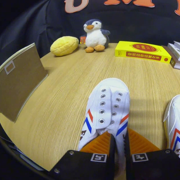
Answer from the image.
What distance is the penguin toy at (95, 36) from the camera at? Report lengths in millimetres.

approximately 416 mm

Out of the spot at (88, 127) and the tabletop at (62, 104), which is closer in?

the spot at (88, 127)

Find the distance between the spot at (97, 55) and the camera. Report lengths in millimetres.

approximately 427 mm

